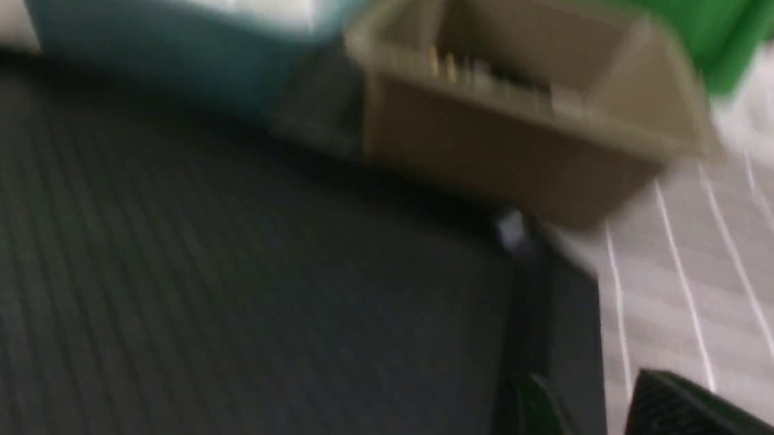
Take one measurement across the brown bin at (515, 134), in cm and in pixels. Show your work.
Physical size ≈ 22.0 cm
Edges: (364, 112), (709, 112)
Size in pixels = 709 − 364 = 345 px
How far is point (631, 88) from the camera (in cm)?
52.6
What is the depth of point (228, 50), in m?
0.378
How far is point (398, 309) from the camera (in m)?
0.318
